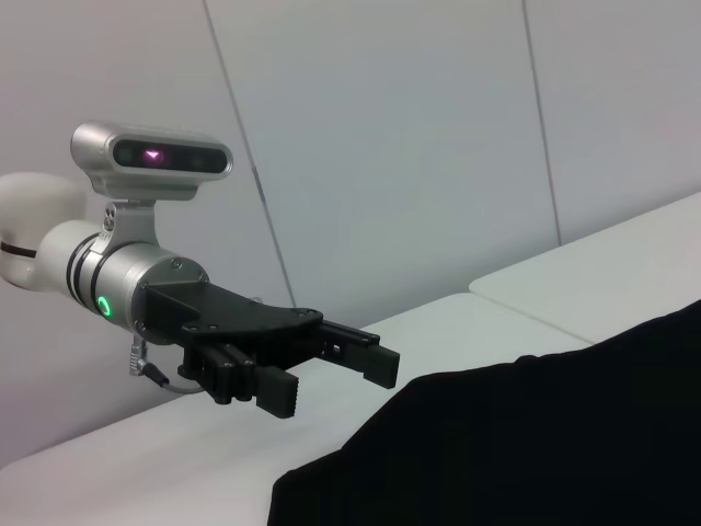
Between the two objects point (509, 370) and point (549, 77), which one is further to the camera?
point (549, 77)

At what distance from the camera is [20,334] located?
2.517ft

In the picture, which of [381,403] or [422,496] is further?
[381,403]

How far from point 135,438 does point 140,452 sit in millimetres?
34

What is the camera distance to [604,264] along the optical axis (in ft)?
2.719

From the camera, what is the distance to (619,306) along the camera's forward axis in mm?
710

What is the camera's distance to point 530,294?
802 millimetres

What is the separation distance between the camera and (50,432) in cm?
80.5

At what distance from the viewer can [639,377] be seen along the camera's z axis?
1.843 ft

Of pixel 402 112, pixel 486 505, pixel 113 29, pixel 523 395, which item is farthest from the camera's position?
pixel 402 112

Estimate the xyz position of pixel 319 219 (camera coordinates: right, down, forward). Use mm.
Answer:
(-48, -59, 850)

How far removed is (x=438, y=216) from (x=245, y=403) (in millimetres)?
363

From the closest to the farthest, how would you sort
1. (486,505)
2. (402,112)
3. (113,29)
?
(486,505) < (113,29) < (402,112)

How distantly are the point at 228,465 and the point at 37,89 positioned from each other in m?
0.446

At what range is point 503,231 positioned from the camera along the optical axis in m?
0.931

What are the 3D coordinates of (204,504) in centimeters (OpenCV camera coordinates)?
(-12.8, 20.0, 56.0)

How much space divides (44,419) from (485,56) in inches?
27.68

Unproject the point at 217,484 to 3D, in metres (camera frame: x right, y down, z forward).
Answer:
(-0.122, 0.192, 0.583)

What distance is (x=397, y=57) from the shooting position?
2.701 ft

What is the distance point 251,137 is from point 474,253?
34.7cm

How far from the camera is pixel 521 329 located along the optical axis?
2.359 ft

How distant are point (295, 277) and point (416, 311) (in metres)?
0.163

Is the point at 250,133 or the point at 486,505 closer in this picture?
the point at 486,505
